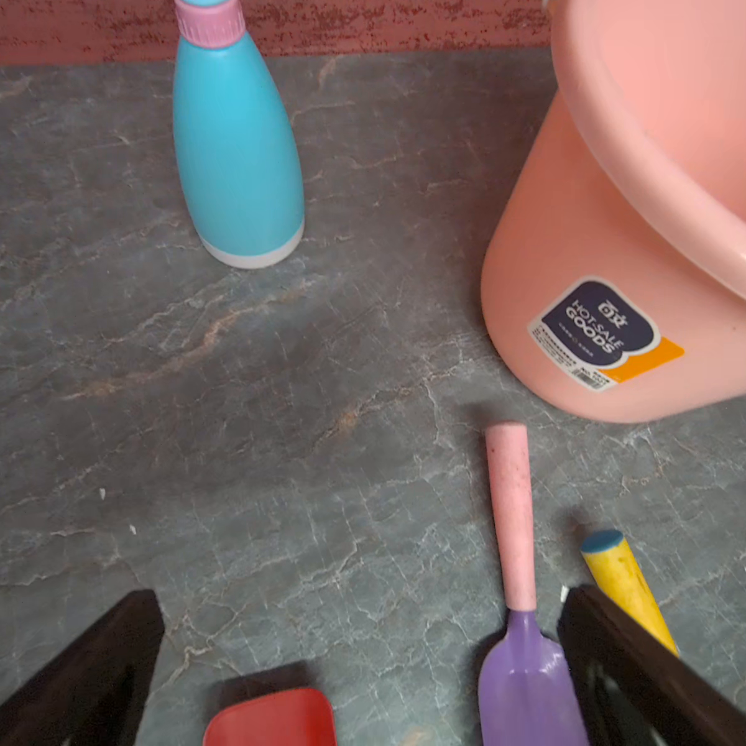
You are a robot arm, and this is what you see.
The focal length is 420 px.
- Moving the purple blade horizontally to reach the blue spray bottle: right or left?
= left
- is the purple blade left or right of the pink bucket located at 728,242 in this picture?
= left
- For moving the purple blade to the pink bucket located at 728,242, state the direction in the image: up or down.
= up
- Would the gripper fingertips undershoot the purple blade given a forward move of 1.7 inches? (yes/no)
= Yes
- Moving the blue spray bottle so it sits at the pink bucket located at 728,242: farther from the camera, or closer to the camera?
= closer
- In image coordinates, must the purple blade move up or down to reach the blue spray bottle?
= up
